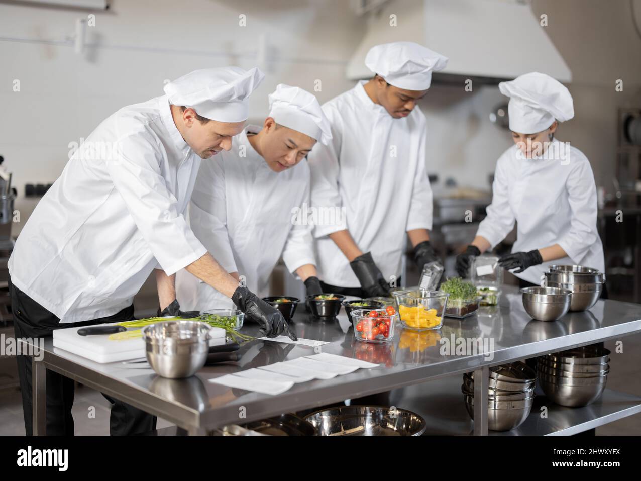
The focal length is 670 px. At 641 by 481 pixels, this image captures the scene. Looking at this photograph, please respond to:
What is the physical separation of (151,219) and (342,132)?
128cm

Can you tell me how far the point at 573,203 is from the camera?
2998 mm

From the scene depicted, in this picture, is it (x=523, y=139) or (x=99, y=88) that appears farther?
(x=99, y=88)

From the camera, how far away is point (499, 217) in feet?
10.7

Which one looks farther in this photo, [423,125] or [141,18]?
[141,18]

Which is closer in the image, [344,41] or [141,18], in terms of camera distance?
[141,18]

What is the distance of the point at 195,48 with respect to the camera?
493cm

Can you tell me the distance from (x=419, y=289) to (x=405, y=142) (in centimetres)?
93

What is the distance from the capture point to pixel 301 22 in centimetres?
546

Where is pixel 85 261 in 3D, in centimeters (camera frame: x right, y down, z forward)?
(-73, 6, 206)

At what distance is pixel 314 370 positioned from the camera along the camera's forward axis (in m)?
1.67

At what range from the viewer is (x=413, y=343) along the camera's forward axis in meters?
2.03

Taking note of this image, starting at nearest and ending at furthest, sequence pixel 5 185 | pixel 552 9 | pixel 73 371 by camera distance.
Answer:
pixel 73 371 < pixel 5 185 < pixel 552 9

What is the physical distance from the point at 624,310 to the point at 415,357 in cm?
121

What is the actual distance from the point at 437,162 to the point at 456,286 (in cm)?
405

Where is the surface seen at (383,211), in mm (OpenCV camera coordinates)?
(285, -129, 3013)

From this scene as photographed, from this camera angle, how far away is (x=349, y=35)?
19.0 feet

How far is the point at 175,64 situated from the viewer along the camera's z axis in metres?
4.85

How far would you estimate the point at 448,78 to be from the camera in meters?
5.62

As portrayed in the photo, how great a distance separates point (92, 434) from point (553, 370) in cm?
226

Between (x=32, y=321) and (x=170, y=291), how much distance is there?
44cm

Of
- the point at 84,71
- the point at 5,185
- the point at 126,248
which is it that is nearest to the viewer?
the point at 126,248

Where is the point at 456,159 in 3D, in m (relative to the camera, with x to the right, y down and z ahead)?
(1.30, -0.78, 6.40)
